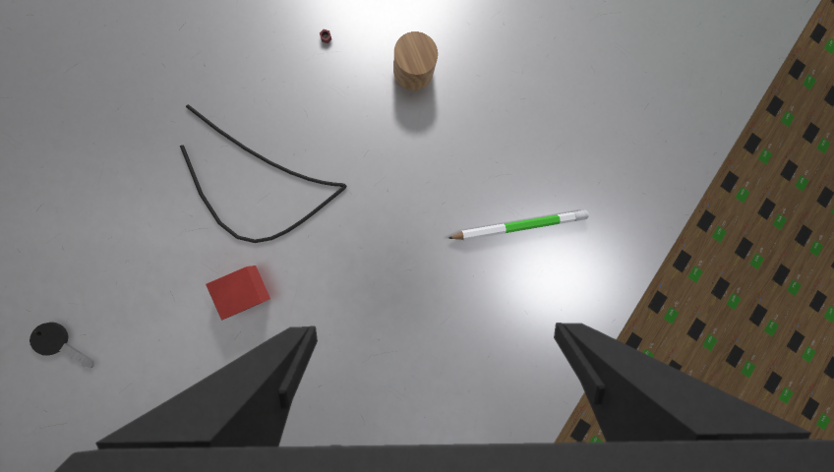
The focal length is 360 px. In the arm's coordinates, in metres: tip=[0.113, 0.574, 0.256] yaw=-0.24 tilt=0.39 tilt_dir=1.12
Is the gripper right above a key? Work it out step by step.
Key: at (56, 342)
Going straight down, the gripper lands at: (403, 277)
Offset right in the picture ≈ -0.289 m
Offset up in the picture ≈ -0.047 m
Picture right, in the arm's axes = (cos(yaw), sin(yaw)) = (cos(-0.24), sin(-0.24)) = (0.971, -0.238)
Picture up, in the arm's axes = (-sin(yaw), cos(yaw)) = (0.238, 0.971)
Move = offset right · picture right + offset up · picture up = -0.289 · (0.971, -0.238) + (-0.047) · (0.238, 0.971) = (-0.292, 0.023) m
Goal = tip + move = (0.113, 0.574) + (-0.292, 0.023) = (-0.179, 0.597) m
Distance to move = √((-0.292)² + 0.023²) = 0.293 m
Lined up (within 0.02 m)? 0.293 ≥ 0.02, so no
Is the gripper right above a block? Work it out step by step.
Block: at (237, 291)
Going straight down, the gripper lands at: (403, 277)
Offset right in the picture ≈ -0.136 m
Offset up in the picture ≈ -0.007 m
Picture right, in the arm's axes = (cos(yaw), sin(yaw)) = (cos(-0.24), sin(-0.24)) = (0.971, -0.238)
Picture up, in the arm's axes = (-sin(yaw), cos(yaw)) = (0.238, 0.971)
Move = offset right · picture right + offset up · picture up = -0.136 · (0.971, -0.238) + (-0.007) · (0.238, 0.971) = (-0.134, 0.026) m
Goal = tip + move = (0.113, 0.574) + (-0.134, 0.026) = (-0.021, 0.600) m
Distance to move = √((-0.134)² + 0.026²) = 0.136 m
Lined up (within 0.02 m)? 0.136 ≥ 0.02, so no
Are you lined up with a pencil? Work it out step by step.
Pencil: at (521, 225)
Going straight down, the gripper lands at: (403, 277)
Offset right in the picture ≈ 0.110 m
Offset up in the picture ≈ 0.046 m
Picture right, in the arm's axes = (cos(yaw), sin(yaw)) = (cos(-0.24), sin(-0.24)) = (0.971, -0.238)
Picture up, in the arm's axes = (-sin(yaw), cos(yaw)) = (0.238, 0.971)
Move = offset right · picture right + offset up · picture up = 0.110 · (0.971, -0.238) + 0.046 · (0.238, 0.971) = (0.118, 0.018) m
Goal = tip + move = (0.113, 0.574) + (0.118, 0.018) = (0.231, 0.592) m
Distance to move = √(0.118² + 0.018²) = 0.119 m
Lined up (within 0.02 m)? 0.119 ≥ 0.02, so no
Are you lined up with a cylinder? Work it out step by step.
Cylinder: at (414, 60)
Going straight down, the gripper lands at: (403, 277)
Offset right in the picture ≈ 0.012 m
Offset up in the picture ≈ 0.187 m
Picture right, in the arm's axes = (cos(yaw), sin(yaw)) = (cos(-0.24), sin(-0.24)) = (0.971, -0.238)
Picture up, in the arm's axes = (-sin(yaw), cos(yaw)) = (0.238, 0.971)
Move = offset right · picture right + offset up · picture up = 0.012 · (0.971, -0.238) + 0.187 · (0.238, 0.971) = (0.056, 0.179) m
Goal = tip + move = (0.113, 0.574) + (0.056, 0.179) = (0.169, 0.753) m
Distance to move = √(0.056² + 0.179²) = 0.188 m
Lined up (within 0.02 m)? 0.188 ≥ 0.02, so no
